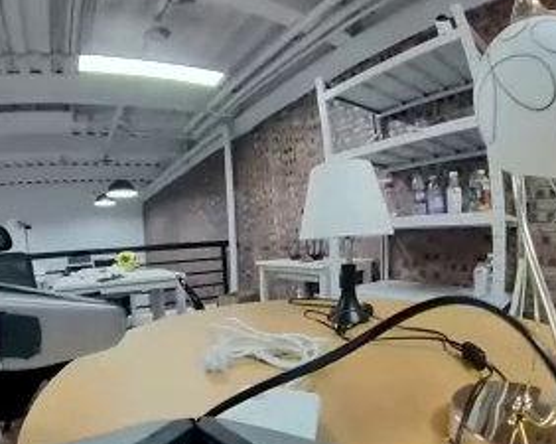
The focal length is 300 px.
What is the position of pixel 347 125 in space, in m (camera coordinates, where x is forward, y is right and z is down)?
(2.379, 0.557, -0.757)

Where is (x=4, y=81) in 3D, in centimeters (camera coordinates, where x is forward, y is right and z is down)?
(199.1, -243.5, -147.9)

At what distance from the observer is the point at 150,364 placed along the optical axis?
403 mm

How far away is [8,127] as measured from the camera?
2461mm

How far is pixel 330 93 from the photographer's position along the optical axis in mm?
1768

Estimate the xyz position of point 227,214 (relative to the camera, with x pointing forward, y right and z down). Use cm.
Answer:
(368.1, -61.7, -10.7)

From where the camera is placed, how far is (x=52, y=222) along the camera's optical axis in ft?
13.207

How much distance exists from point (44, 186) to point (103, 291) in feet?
13.747

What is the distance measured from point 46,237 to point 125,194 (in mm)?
1738

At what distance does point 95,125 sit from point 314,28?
288.3 centimetres

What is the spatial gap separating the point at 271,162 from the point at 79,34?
2.121m

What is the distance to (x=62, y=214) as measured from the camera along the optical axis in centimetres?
413.1

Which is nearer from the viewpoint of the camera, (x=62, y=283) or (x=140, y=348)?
(x=140, y=348)

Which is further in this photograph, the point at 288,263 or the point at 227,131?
the point at 227,131

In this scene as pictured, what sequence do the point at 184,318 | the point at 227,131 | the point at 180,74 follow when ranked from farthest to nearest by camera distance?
the point at 227,131 > the point at 180,74 > the point at 184,318

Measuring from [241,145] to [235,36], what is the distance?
1248 mm

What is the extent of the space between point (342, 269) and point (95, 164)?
5050 mm

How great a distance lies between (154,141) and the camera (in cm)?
436.0

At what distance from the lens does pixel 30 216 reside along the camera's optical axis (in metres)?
3.843

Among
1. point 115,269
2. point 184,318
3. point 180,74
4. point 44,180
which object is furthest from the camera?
point 44,180

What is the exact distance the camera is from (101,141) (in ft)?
12.715

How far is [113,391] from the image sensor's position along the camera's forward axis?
0.307 m

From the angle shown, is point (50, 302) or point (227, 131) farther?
point (227, 131)
